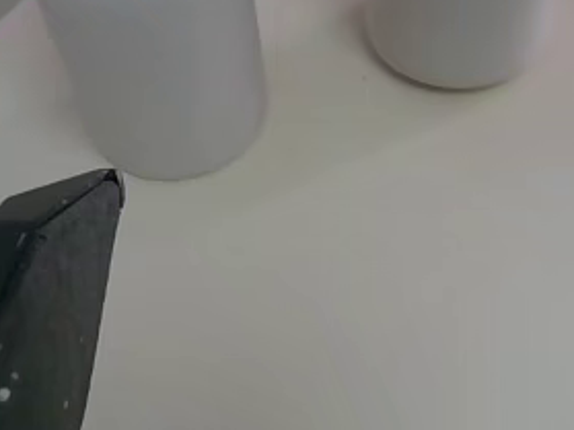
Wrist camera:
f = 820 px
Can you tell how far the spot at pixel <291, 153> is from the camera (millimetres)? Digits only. 339
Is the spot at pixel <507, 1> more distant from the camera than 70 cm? No.
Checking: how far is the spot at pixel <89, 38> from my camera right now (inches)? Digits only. 11.0
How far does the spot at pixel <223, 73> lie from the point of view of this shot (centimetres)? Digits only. 30.8
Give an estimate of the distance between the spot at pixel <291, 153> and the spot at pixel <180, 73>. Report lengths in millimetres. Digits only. 66
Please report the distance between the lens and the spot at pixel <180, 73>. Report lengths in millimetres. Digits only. 296
